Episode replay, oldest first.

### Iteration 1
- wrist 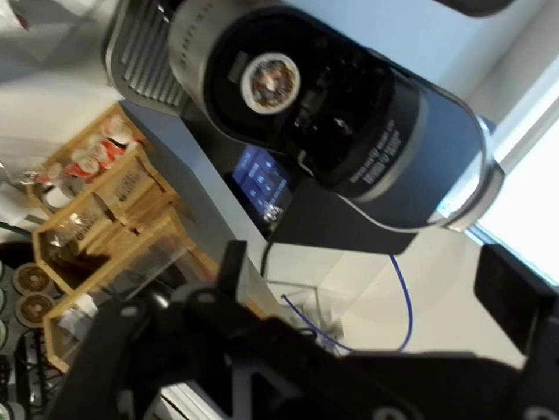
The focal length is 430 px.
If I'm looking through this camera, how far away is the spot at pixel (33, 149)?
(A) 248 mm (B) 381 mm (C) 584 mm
C
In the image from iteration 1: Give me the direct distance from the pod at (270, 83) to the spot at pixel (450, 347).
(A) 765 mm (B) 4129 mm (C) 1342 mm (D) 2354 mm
A
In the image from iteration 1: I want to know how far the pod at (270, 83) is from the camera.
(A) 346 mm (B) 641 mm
A

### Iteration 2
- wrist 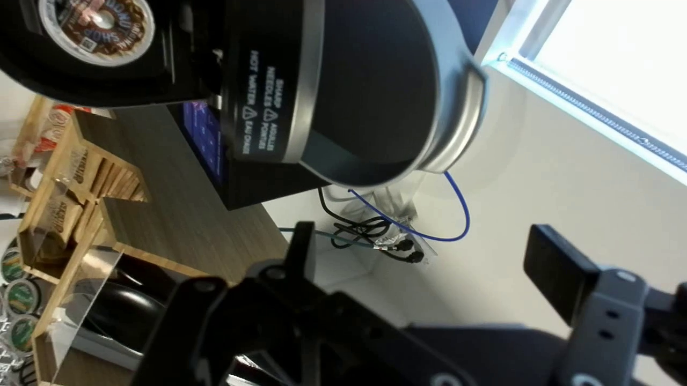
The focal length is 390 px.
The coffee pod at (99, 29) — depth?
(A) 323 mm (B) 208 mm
B
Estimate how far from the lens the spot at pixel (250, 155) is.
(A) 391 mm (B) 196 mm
B

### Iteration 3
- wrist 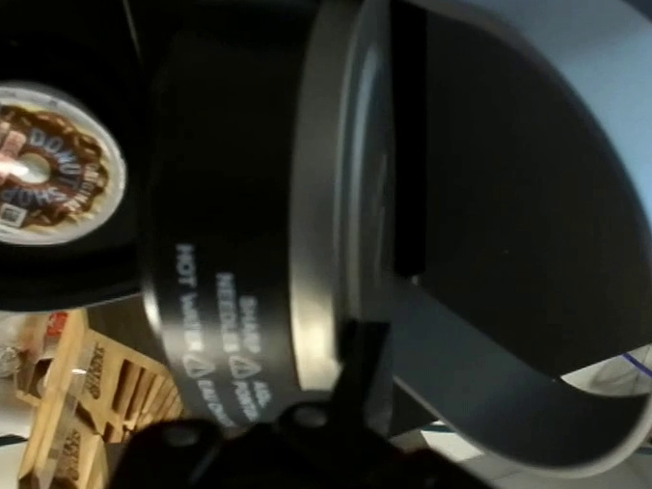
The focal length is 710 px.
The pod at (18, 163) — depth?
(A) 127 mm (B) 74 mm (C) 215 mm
C
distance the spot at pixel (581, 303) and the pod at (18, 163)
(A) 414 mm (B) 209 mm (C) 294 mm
B
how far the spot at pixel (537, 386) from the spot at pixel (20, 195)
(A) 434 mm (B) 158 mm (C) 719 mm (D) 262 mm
B
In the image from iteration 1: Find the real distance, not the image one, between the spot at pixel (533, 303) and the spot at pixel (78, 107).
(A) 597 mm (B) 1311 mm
A
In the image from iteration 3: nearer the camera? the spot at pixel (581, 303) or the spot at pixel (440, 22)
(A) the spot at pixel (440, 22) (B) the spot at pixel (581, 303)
A
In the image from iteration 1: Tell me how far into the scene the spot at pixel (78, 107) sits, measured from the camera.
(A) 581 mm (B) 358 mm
A
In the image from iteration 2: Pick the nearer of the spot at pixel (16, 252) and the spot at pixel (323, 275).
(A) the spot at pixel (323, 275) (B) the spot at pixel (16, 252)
B
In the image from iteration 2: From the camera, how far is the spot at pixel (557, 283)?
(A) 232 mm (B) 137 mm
B
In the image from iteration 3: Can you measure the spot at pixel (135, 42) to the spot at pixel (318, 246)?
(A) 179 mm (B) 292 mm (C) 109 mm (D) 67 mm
C
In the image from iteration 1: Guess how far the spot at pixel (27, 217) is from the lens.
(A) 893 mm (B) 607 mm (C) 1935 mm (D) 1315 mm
B
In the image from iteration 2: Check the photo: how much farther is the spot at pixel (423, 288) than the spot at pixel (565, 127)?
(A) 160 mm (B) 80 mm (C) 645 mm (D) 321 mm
D
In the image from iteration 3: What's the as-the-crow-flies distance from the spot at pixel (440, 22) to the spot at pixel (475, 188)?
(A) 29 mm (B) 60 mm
B
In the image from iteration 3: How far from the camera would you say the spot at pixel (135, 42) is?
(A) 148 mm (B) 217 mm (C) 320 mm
B
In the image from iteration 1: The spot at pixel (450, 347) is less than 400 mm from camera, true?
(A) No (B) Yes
A
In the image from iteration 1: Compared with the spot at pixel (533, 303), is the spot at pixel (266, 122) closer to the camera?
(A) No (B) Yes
A
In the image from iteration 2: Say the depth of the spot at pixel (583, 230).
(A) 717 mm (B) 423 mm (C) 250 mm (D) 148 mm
A
